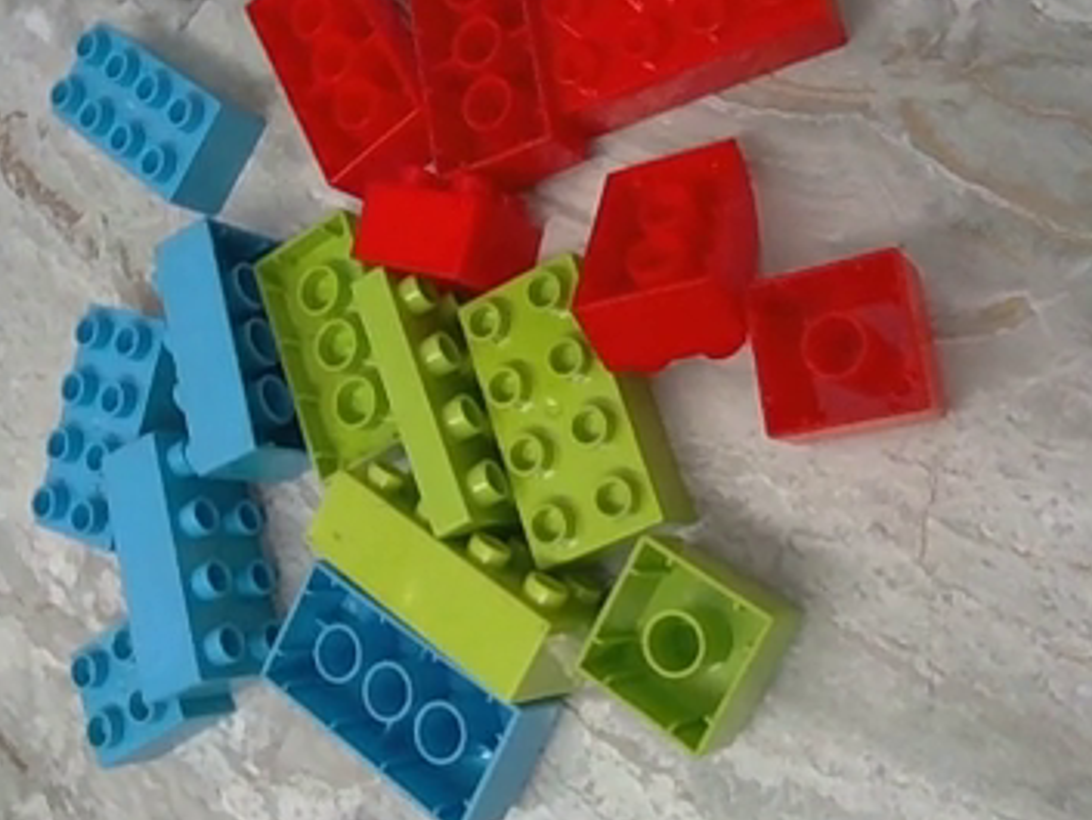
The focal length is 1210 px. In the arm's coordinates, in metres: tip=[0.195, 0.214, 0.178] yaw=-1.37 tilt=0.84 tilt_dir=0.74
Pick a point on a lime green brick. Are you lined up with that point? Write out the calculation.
Lime green brick: at (511, 620)
Where the gripper would land if lowered vertically: (973, 673)
Error right in the picture ~ -0.082 m
Error up in the picture ~ 0.012 m
Picture right, in the arm's axes = (cos(yaw), sin(yaw)) = (cos(-1.37), sin(-1.37)) = (0.199, -0.980)
Picture up, in the arm's axes = (-sin(yaw), cos(yaw)) = (0.980, 0.199)
Move = error right * picture right + error up * picture up = -0.082 * (0.199, -0.980) + 0.012 * (0.980, 0.199) = (-0.005, 0.083) m
Goal = tip + move = (0.195, 0.214) + (-0.005, 0.083) = (0.190, 0.297) m
Length of the move = sqrt((-0.005)**2 + 0.083**2) = 0.083 m
Lined up (within 0.02 m)? 0.083 >= 0.02, so no
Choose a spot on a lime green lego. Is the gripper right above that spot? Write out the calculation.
Lime green lego: at (592, 478)
Where the gripper would land if lowered vertically: (973, 673)
Error right in the picture ~ -0.069 m
Error up in the picture ~ 0.041 m
Picture right, in the arm's axes = (cos(yaw), sin(yaw)) = (cos(-1.37), sin(-1.37)) = (0.199, -0.980)
Picture up, in the arm's axes = (-sin(yaw), cos(yaw)) = (0.980, 0.199)
Move = error right * picture right + error up * picture up = -0.069 * (0.199, -0.980) + 0.041 * (0.980, 0.199) = (0.026, 0.076) m
Goal = tip + move = (0.195, 0.214) + (0.026, 0.076) = (0.221, 0.290) m
Length of the move = sqrt(0.026**2 + 0.076**2) = 0.080 m
Lined up (within 0.02 m)? 0.080 >= 0.02, so no
